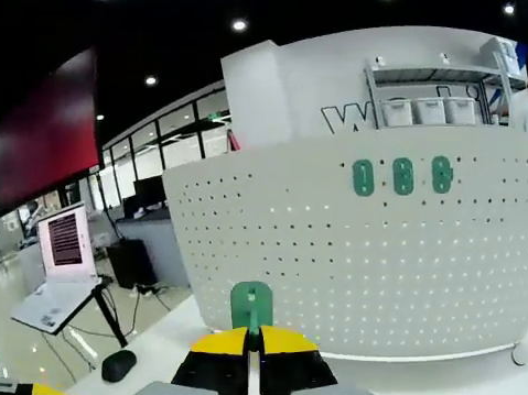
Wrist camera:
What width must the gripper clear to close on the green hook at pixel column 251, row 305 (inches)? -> 1.0in.
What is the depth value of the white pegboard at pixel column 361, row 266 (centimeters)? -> 29.1cm.
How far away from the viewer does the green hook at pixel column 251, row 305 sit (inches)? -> 5.2in.
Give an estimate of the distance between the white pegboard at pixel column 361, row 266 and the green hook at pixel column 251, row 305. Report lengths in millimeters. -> 218mm.
